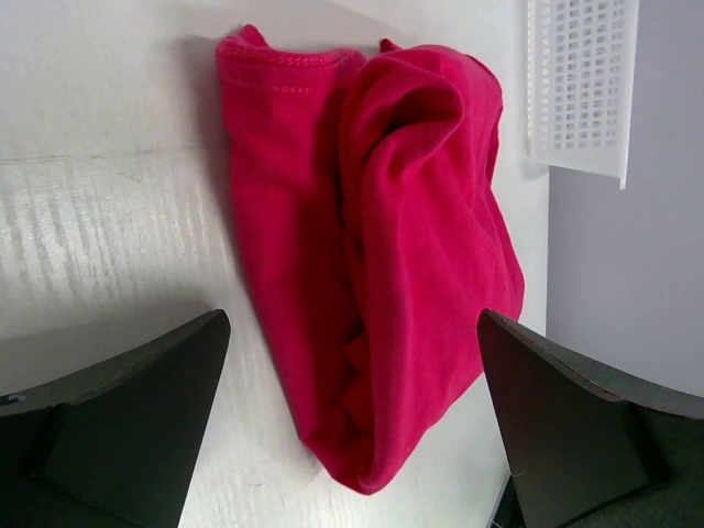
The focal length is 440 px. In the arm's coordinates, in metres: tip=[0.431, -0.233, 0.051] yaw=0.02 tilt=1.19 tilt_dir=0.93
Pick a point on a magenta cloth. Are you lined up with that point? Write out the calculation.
Magenta cloth: pixel (375, 248)
Going straight down, the gripper lands at: (266, 312)
Error right in the picture ≈ 0.014 m
Error up in the picture ≈ 0.025 m
Picture right, in the arm's axes = (cos(yaw), sin(yaw)) = (cos(0.02), sin(0.02)) = (1.000, 0.020)
Picture up, in the arm's axes = (-sin(yaw), cos(yaw)) = (-0.020, 1.000)
Move = error right × picture right + error up × picture up = 0.014 × (1.000, 0.020) + 0.025 × (-0.020, 1.000) = (0.013, 0.025) m
New position = tip + move = (0.431, -0.233) + (0.013, 0.025) = (0.444, -0.208) m
Distance to move = √(0.013² + 0.025²) = 0.028 m
Lined up (within 0.02 m)? 0.028 ≥ 0.02, so no
